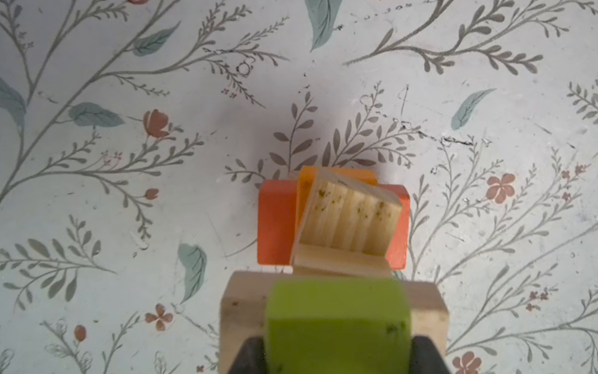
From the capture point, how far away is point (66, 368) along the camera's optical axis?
9.10 inches

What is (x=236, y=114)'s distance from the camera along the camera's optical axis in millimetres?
189

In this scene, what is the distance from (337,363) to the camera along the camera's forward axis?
8.9 cm

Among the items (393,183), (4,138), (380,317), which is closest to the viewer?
(380,317)

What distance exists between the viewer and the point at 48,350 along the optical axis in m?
0.229

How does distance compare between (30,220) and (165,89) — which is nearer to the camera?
(165,89)

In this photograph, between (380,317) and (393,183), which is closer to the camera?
(380,317)

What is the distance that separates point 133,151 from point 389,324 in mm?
150

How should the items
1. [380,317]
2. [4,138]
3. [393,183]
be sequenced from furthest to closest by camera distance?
[4,138], [393,183], [380,317]

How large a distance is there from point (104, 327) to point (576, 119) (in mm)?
241

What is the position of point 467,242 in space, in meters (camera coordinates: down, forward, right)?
(0.024, 0.198, 0.082)

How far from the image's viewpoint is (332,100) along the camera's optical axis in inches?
7.23

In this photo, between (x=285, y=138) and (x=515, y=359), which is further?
(x=515, y=359)

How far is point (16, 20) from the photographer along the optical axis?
7.25 inches

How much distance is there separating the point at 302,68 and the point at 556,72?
0.378ft

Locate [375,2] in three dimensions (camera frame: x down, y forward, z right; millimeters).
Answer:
(-75, 170, 33)

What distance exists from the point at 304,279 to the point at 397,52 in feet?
0.383

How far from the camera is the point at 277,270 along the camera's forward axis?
0.674 ft

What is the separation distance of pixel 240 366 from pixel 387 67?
0.130m

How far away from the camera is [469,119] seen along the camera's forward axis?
0.181 meters

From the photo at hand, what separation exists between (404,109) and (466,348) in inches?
4.67

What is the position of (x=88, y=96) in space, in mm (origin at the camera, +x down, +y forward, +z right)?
(-39, 191, -91)

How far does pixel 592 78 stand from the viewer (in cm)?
17.1
